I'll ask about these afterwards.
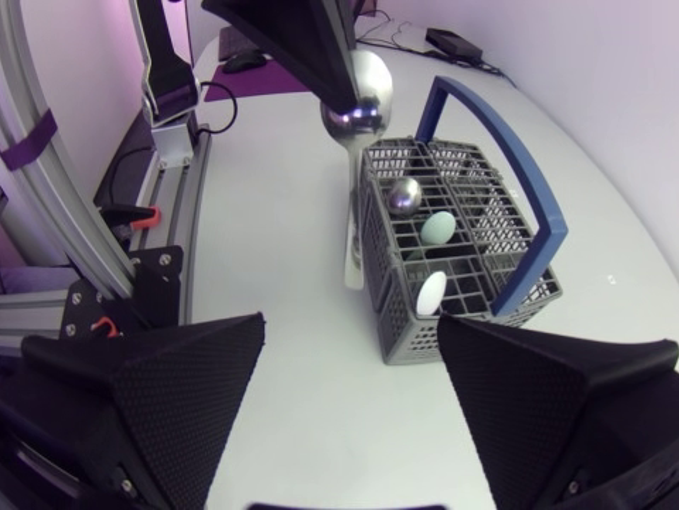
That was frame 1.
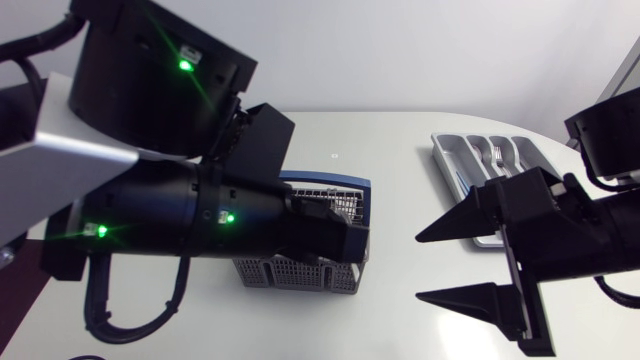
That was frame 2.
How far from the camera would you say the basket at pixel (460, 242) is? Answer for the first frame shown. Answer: 10.1 inches
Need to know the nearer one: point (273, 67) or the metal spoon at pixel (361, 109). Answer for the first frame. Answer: the metal spoon at pixel (361, 109)
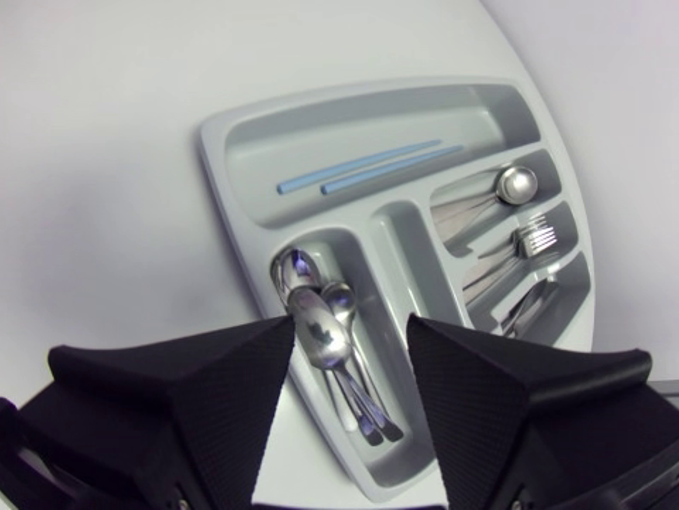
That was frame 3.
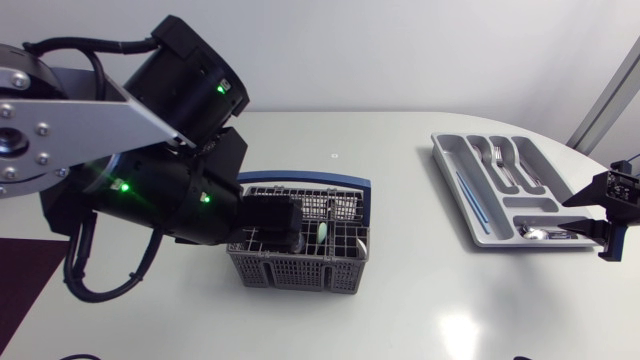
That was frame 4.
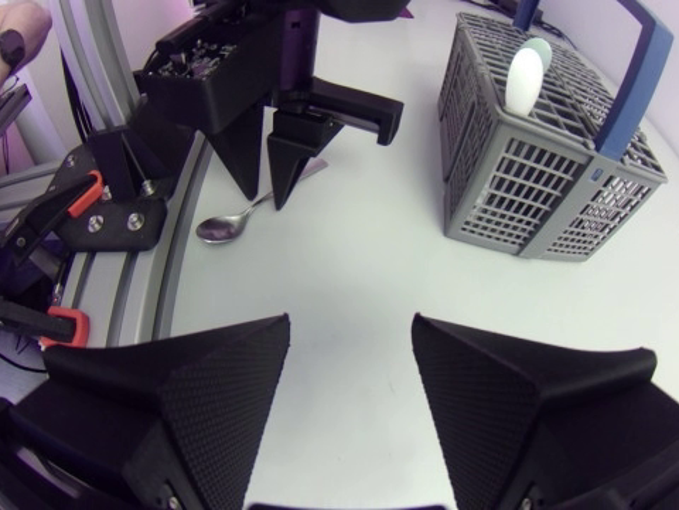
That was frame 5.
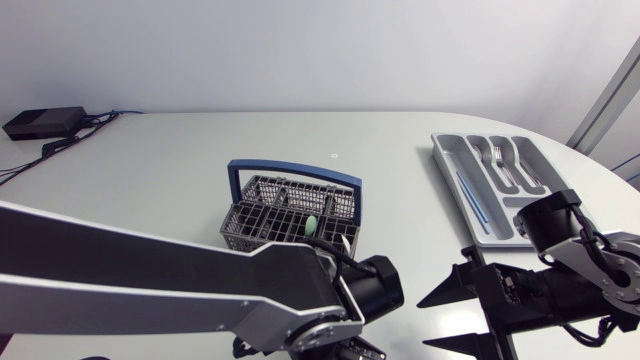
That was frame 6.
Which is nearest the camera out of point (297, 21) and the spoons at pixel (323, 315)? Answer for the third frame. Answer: the spoons at pixel (323, 315)
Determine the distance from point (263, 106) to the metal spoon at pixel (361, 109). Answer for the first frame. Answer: 22.5 inches
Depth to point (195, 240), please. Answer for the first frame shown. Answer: 15.4 inches
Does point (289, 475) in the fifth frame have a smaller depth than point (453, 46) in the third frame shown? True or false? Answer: true
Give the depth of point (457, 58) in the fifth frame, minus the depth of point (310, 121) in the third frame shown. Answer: 1.4 inches
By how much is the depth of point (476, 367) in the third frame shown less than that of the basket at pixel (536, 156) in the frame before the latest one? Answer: 3.7 inches
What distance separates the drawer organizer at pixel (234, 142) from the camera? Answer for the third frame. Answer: 7.7 inches
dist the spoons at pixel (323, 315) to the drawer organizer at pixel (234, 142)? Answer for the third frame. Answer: 5.0 inches
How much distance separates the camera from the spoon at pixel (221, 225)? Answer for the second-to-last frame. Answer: 9.0 inches
